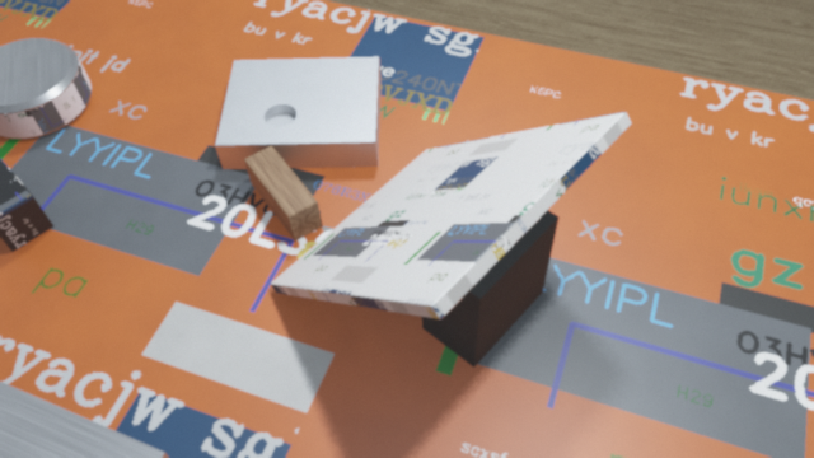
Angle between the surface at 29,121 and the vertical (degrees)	0
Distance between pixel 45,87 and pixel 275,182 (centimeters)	20.4
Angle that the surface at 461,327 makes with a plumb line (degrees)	0
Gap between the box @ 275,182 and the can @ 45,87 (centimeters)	16.1
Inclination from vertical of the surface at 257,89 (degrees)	90
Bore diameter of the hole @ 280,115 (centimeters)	2.4
